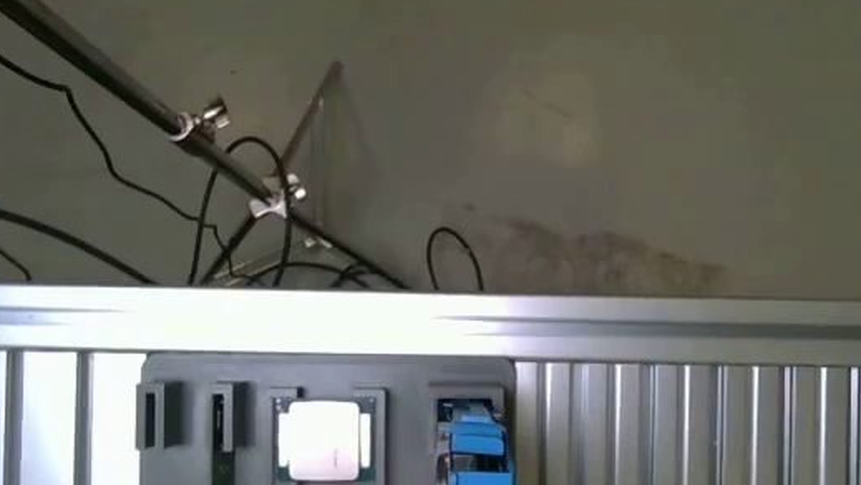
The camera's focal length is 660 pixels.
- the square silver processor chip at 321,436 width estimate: 50 millimeters.
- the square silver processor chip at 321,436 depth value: 348 millimeters.
